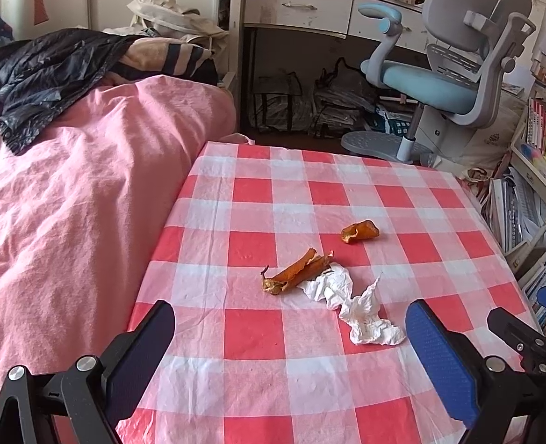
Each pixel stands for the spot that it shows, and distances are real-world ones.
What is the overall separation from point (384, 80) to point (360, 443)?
0.85 metres

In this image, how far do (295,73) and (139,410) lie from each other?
1.68m

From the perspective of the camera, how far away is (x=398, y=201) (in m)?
0.42

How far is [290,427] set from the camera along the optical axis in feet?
0.63

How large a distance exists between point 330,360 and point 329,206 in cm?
22.1

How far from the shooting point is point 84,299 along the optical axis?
0.739ft

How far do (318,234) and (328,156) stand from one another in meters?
0.19

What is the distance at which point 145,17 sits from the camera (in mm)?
710

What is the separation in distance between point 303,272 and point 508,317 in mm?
202

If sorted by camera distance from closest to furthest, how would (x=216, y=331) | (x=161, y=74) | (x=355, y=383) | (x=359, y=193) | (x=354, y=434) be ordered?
(x=354, y=434)
(x=355, y=383)
(x=216, y=331)
(x=359, y=193)
(x=161, y=74)

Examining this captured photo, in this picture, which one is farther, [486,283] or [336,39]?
[336,39]

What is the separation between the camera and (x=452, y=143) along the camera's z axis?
94.0 centimetres

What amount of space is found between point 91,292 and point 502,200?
1123 millimetres

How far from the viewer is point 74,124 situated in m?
0.42

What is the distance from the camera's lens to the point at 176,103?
514mm

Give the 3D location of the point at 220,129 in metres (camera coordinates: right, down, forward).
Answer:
(-0.108, -0.188, 0.565)

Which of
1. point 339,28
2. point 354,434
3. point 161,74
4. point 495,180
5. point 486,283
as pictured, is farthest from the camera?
point 339,28

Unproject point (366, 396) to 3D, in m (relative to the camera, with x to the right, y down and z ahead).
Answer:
(0.081, 0.155, 0.213)

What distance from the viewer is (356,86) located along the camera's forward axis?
1.44 metres

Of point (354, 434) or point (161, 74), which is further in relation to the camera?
point (161, 74)

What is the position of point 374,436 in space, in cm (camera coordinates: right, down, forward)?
(8.3, 18.2, 18.3)

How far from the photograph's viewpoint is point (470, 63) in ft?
1.89

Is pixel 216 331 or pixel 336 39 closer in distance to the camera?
pixel 216 331
